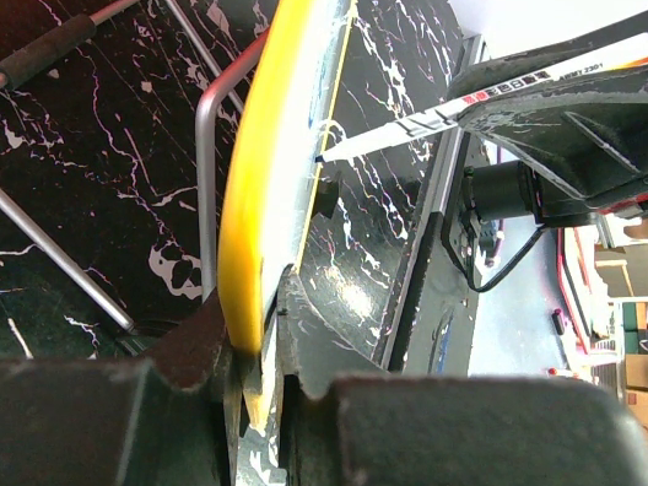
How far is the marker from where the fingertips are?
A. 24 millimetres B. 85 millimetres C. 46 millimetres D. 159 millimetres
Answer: D
